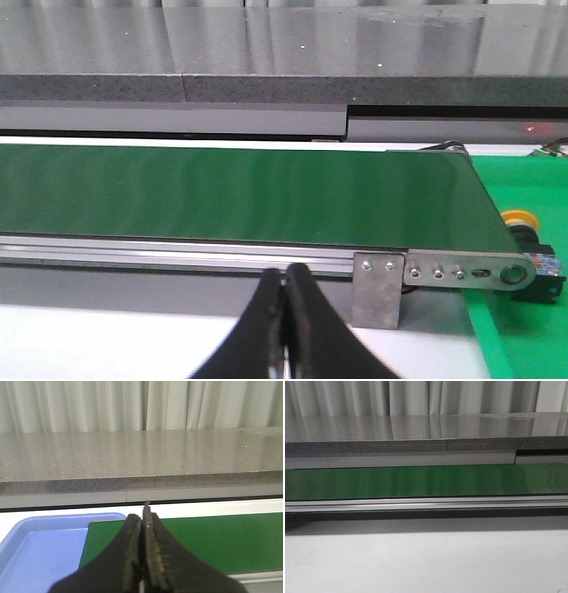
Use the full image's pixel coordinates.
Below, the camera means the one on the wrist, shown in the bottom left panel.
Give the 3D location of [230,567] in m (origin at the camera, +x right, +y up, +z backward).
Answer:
(0.135, -0.136, -0.335)

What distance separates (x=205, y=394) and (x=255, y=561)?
33.34 inches

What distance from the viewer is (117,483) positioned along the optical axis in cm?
59.1

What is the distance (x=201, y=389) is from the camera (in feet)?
3.26

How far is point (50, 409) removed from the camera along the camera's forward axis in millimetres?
997

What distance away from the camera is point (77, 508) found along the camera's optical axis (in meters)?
0.61

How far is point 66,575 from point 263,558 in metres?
0.34

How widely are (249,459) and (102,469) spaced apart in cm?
46.2

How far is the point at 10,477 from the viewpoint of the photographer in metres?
0.58

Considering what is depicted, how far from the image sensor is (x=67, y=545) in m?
0.47

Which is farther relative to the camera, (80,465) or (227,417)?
(227,417)

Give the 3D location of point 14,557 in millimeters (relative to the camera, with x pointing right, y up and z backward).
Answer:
(-254, -158, -439)

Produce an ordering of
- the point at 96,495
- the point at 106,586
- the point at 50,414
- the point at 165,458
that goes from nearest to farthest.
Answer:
the point at 106,586, the point at 96,495, the point at 165,458, the point at 50,414

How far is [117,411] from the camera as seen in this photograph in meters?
1.02

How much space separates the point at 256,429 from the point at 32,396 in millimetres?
1063

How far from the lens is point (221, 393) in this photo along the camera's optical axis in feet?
3.31

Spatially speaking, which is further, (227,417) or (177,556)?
(227,417)
